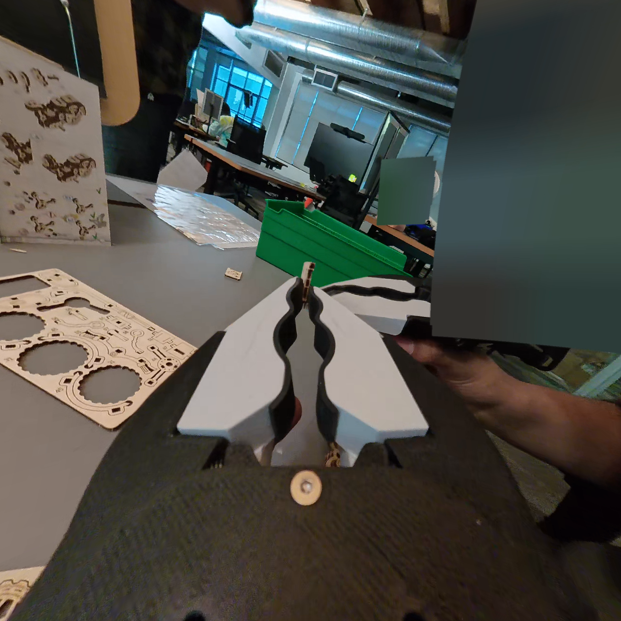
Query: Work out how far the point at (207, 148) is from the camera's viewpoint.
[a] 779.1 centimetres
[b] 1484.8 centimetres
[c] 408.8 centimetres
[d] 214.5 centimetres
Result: d
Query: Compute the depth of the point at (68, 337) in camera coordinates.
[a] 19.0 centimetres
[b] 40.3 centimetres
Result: a
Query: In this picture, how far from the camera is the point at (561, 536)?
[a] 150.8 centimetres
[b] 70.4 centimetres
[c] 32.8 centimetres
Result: c
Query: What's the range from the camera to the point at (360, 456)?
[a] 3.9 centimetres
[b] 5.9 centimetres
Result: b
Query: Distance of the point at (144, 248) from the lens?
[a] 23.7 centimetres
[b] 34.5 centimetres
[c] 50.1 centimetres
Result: b
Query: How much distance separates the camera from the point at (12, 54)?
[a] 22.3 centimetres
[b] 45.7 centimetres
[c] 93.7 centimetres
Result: a
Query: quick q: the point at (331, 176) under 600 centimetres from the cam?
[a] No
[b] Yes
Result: b
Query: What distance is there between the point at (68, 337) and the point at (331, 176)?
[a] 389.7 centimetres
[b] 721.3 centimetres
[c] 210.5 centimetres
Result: a
